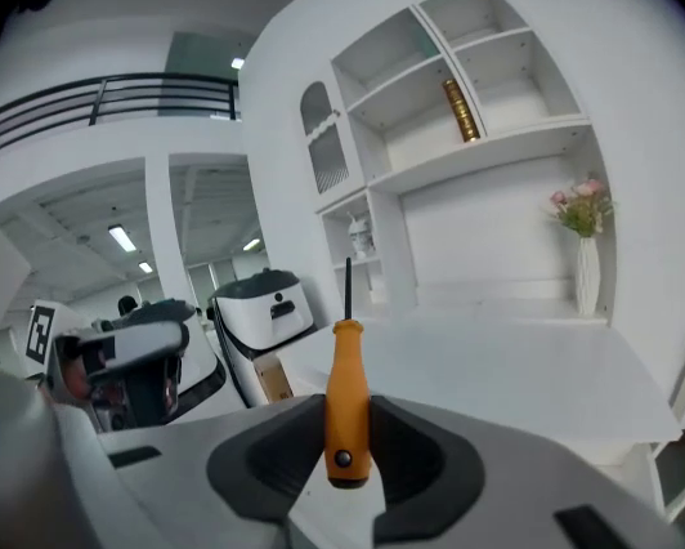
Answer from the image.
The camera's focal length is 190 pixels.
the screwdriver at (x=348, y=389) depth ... 10 centimeters
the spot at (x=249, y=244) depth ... 559 centimeters
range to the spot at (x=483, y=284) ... 67 centimeters
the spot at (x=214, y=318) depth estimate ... 112 centimeters
